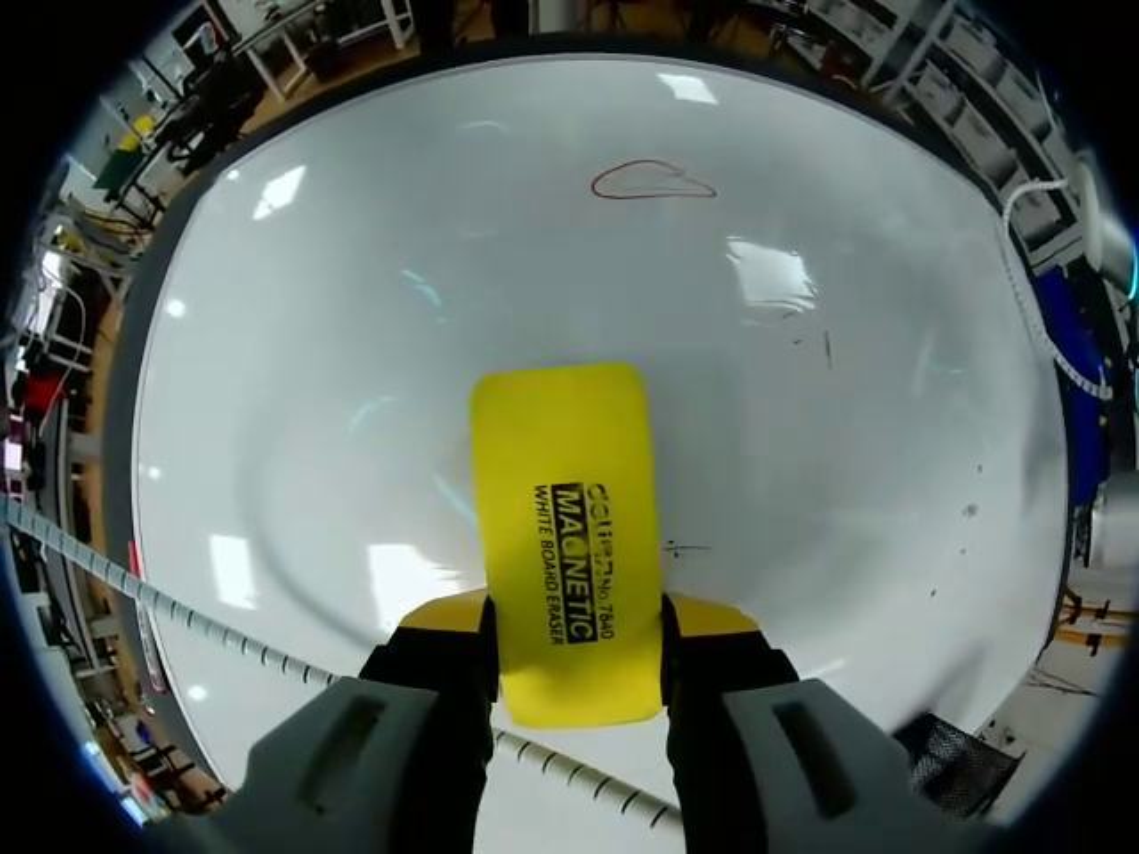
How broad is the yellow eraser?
45 mm
